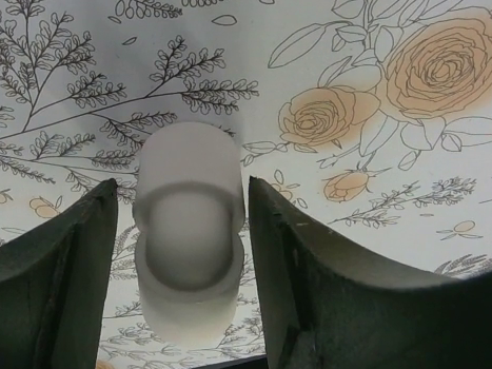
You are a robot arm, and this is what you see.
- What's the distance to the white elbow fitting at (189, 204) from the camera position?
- 12 cm
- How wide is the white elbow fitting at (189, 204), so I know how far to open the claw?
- 3 cm
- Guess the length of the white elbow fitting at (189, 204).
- 7 cm
